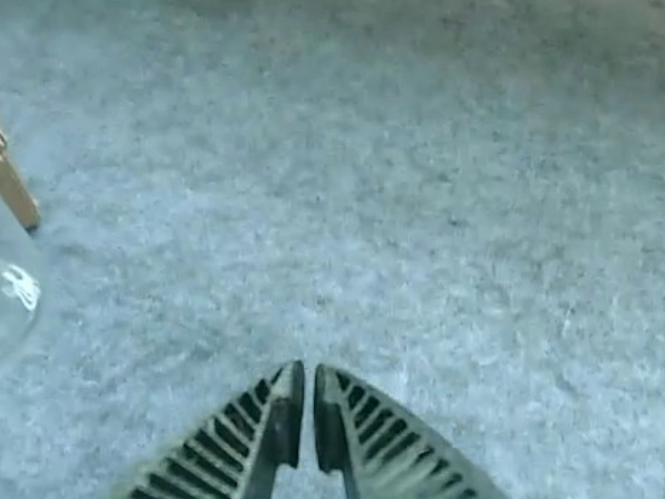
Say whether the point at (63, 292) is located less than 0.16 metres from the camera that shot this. No
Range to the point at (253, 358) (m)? 0.249 metres
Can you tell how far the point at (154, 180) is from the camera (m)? 0.305 metres
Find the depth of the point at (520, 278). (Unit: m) 0.268 metres
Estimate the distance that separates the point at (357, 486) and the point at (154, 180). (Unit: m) 0.238 metres
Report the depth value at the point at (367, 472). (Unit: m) 0.097 metres
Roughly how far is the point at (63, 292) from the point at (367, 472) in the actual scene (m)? 0.208 metres
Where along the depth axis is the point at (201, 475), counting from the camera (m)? 0.093 metres
